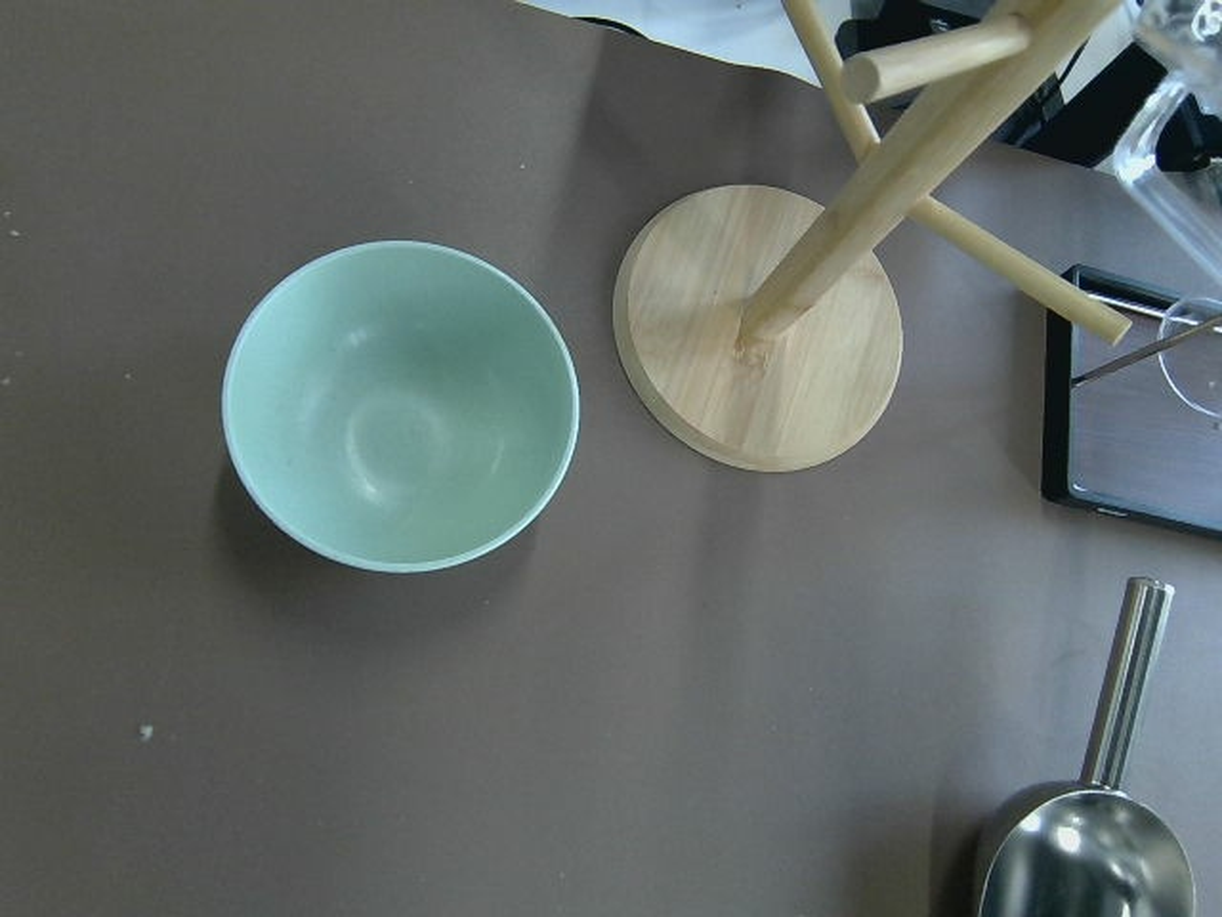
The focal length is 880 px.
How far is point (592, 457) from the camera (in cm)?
41.1
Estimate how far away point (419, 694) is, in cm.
36.9
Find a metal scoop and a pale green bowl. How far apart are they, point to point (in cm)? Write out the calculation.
Metal scoop: at (1072, 849), depth ≈ 38.6 cm
Pale green bowl: at (401, 392), depth ≈ 38.7 cm
Offset across the image ≈ 35.5 cm
Depth offset = 38.7 − 38.6 = 0.1 cm
Total distance = √(offset across the image² + depth offset²) = √(35.5² + 0.1²) = 35.5 cm
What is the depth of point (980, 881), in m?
0.364
